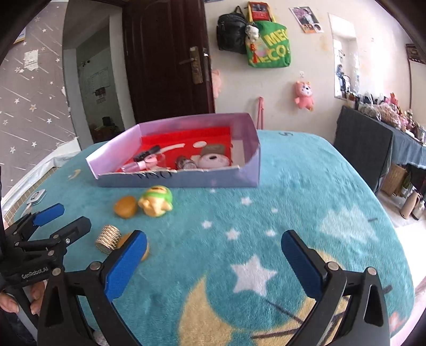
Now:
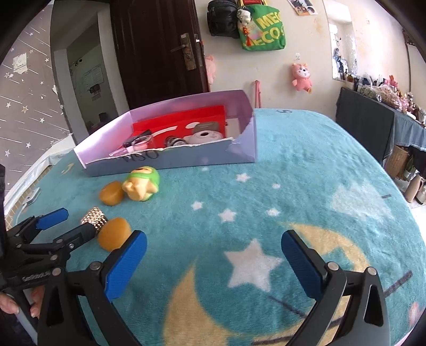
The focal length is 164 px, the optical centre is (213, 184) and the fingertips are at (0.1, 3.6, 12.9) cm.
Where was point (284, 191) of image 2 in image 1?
[281, 214]
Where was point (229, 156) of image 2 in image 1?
[234, 181]
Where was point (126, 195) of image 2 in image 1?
[141, 210]
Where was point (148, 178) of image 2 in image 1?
[164, 198]
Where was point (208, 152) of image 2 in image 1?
[217, 177]
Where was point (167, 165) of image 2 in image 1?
[178, 185]
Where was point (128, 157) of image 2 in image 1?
[143, 175]
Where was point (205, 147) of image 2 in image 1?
[214, 172]
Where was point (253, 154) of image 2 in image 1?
[256, 180]
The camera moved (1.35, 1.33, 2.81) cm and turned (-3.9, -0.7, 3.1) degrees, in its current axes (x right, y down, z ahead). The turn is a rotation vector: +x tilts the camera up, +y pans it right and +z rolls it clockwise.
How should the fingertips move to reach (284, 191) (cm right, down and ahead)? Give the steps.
Same point in image 1: (281, 214)
Lens distortion: small
Corrected for the turn = (281, 214) rotated by (3.9, 0.7, -3.1) degrees = (284, 199)
Parallax in y = 199 - 191 = 8 px, too small to triangulate
Estimated depth ≈ 16.1 cm
Right of the camera ≈ 7.5 cm
Down from the camera ≈ 0.7 cm
Offset = (right, down, depth) - fingertips = (7.5, 0.7, 16.1) - (0.1, 3.6, 12.9) = (7.4, -2.9, 3.2) cm
Between the fingers? no
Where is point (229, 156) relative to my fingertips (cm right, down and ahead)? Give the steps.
Same point in image 1: (234, 181)
Lens distortion: small
Corrected for the turn = (234, 181) rotated by (3.9, 0.7, -3.1) degrees = (236, 169)
Parallax in y = 169 - 156 = 13 px
Pixels from centre = 169 - 184 = -15 px
Depth = (focal length * move down - pixels from centre * move ahead) / parallax = (164 * 1.33 - (-15) * 2.81) / 13 = (218.12 - (-42.15)) / 13 = 260.27 / 13 = 20.0 cm
Right of the camera = (x - centre x) * depth / focal length = (229 - 213) * 20.0 / 164 = 2.0 cm
Down from the camera = (y - centre y) * depth / focal length = (156 - 184) * 20.0 / 164 = -3.4 cm
Offset = (right, down, depth) - fingertips = (2.0, -3.4, 20.0) - (0.1, 3.6, 12.9) = (1.9, -7.0, 7.1) cm
Between the fingers? no
